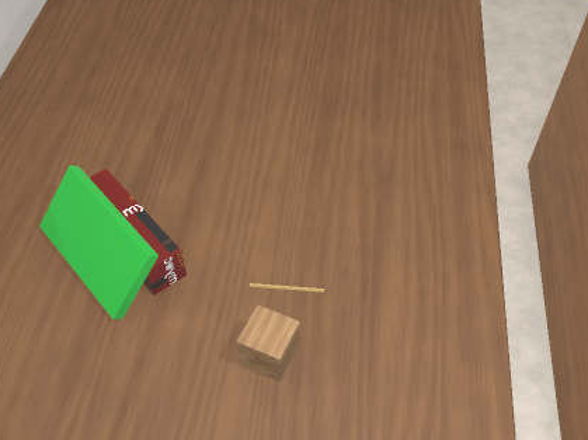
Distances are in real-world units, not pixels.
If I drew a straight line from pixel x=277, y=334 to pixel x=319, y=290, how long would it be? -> 8.6 centimetres
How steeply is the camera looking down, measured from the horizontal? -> 50°
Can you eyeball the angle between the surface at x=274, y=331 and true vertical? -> 90°
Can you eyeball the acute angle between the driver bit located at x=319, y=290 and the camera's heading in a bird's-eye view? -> 85°
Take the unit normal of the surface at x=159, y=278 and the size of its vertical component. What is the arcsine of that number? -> 0°
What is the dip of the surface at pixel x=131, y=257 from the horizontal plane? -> 48°
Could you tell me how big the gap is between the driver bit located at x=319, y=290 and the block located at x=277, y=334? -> 4.3 centimetres
